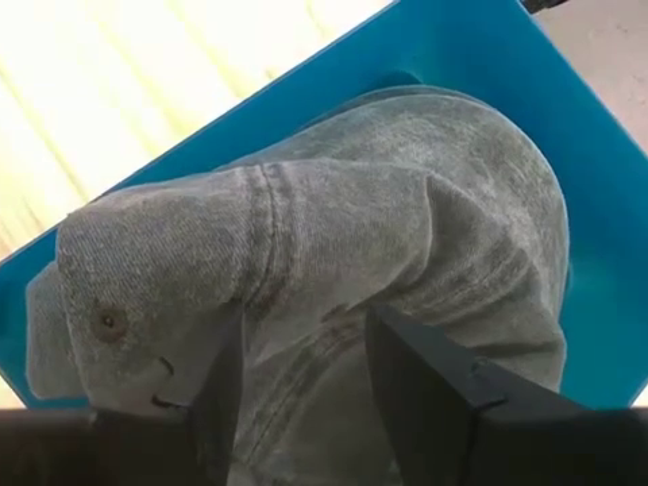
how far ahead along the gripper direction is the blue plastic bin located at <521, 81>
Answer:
13.7cm
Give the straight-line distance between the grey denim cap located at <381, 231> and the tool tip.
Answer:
3.1cm
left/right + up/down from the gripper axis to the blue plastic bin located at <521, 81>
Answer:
right by 11.6cm, up by 5.6cm
